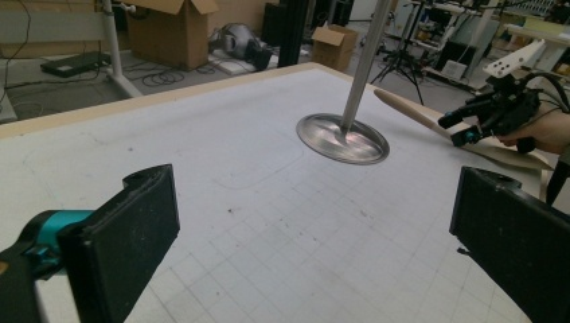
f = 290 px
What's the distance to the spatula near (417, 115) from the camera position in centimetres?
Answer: 56.4 centimetres
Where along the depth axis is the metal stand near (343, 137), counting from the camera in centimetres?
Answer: 45.7 centimetres
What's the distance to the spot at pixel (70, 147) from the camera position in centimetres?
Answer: 33.5 centimetres
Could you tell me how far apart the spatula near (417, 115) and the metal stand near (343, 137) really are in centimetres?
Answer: 20.4 centimetres
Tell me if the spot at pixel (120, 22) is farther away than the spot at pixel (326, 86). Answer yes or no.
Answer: Yes
